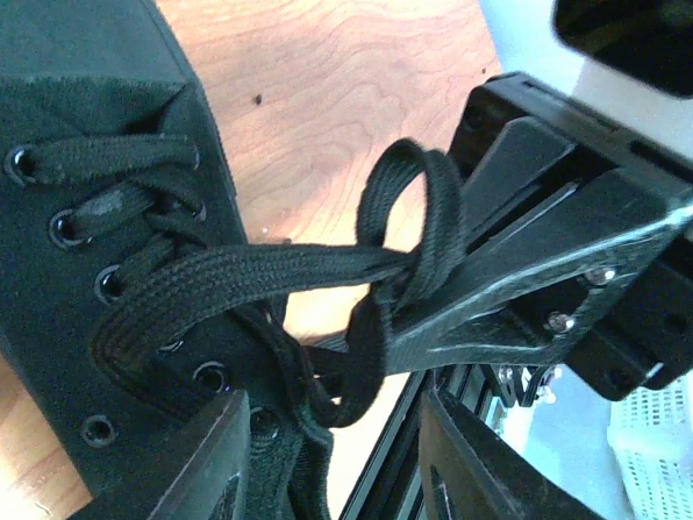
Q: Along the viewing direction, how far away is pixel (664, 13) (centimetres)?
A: About 9.8 cm
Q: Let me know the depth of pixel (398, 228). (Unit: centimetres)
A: About 30.3 cm
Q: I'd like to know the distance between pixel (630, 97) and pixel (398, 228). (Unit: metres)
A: About 0.180 m
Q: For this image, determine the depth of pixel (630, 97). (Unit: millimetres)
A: About 131 mm
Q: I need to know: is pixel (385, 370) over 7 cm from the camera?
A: Yes
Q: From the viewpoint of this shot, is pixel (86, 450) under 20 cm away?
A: Yes
